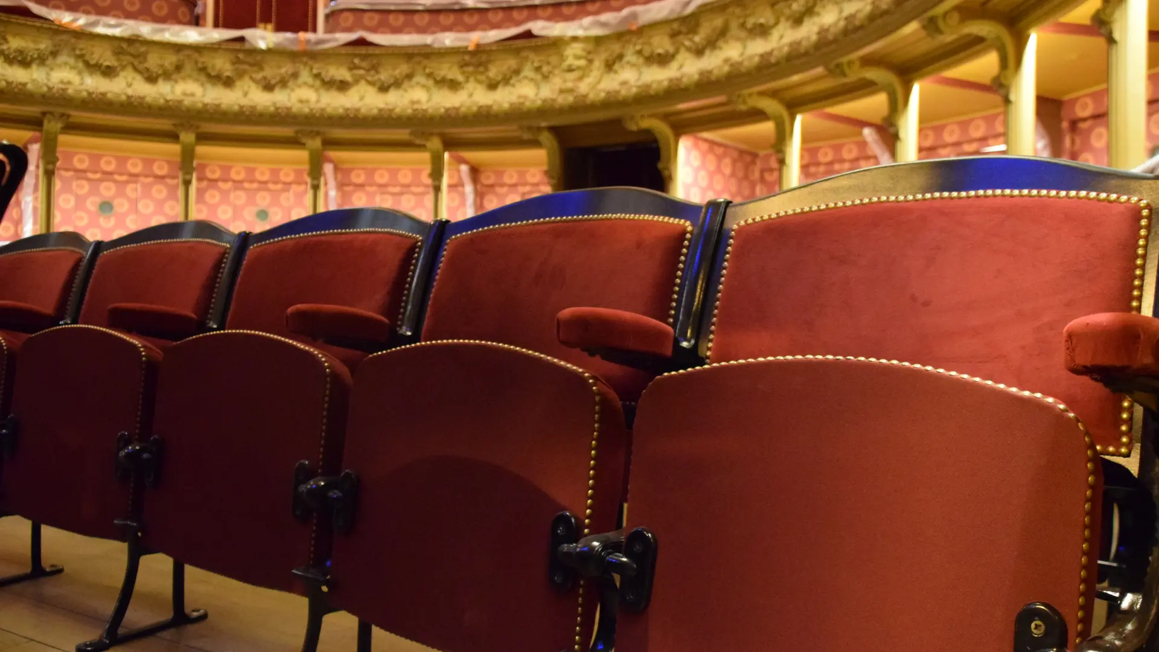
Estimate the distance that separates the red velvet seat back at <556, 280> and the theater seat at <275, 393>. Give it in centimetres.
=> 49.0 cm
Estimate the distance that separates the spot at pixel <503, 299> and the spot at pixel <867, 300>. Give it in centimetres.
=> 65.3 cm
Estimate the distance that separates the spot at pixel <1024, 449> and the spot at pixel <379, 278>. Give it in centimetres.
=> 139.0 cm
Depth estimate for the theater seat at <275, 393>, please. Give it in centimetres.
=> 175.9 cm
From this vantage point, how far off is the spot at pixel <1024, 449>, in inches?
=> 43.6 in
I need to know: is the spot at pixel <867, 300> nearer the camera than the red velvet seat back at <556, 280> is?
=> yep
